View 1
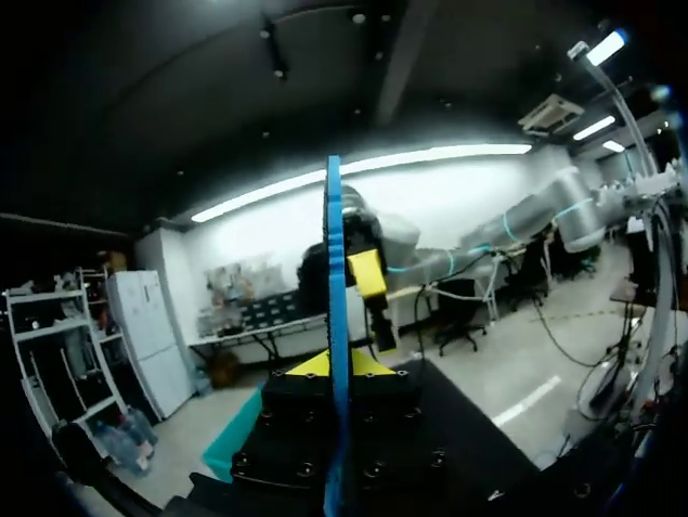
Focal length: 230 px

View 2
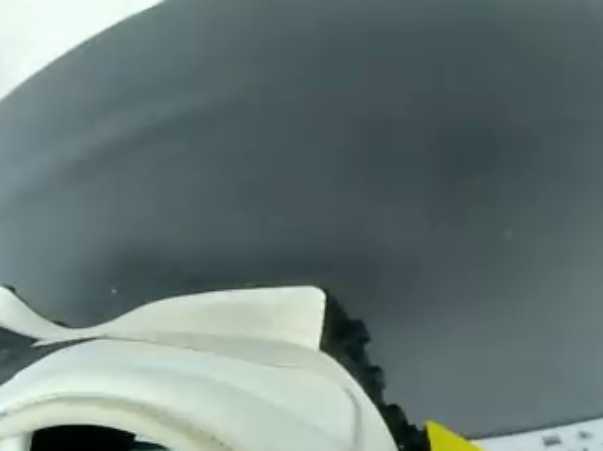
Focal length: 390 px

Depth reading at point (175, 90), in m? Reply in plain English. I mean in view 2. About 0.28 m.
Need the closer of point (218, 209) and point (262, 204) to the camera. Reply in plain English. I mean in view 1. That's point (218, 209).
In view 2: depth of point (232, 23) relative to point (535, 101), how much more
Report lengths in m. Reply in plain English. About 0.06 m.
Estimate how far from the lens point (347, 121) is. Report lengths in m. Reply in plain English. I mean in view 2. I'd say 0.25 m.
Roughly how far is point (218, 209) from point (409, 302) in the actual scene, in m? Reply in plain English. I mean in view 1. 3.04 m
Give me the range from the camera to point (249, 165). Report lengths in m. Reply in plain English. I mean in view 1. Maybe 2.87 m.
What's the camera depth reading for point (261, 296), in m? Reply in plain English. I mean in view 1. Around 2.85 m.
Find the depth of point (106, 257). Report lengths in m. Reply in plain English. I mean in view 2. 0.30 m or so.
